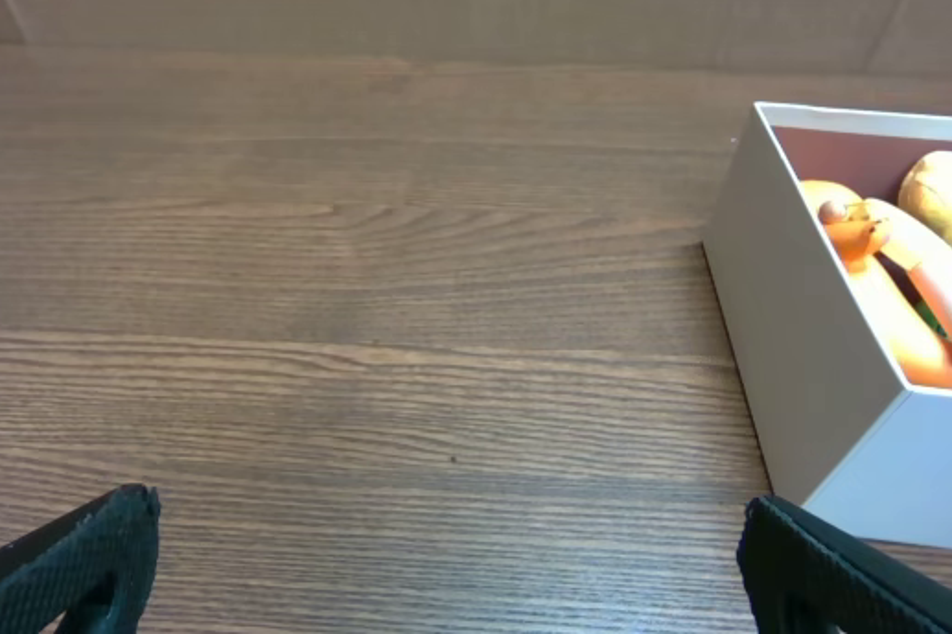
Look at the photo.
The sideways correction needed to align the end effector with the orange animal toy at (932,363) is 19.1 cm to the right.
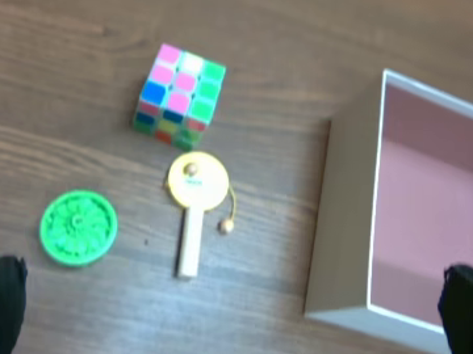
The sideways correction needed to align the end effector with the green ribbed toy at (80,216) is 10.8 cm to the left.
